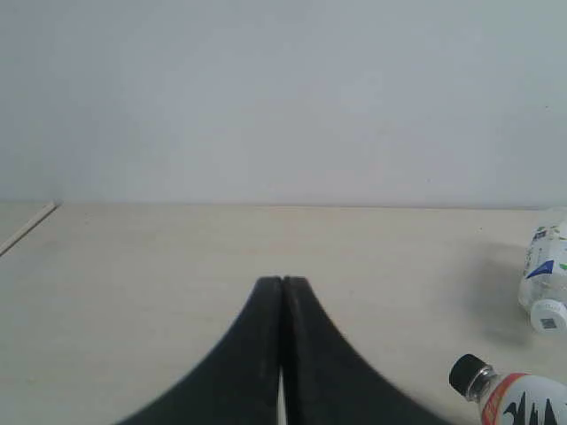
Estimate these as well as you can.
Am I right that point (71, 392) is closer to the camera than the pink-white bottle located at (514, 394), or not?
Nope
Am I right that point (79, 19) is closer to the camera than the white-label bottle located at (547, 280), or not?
Nope
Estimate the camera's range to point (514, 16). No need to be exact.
0.56 meters
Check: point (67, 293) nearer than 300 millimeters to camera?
Nope
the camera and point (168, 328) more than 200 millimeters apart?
Yep
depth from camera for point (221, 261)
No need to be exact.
0.55 meters
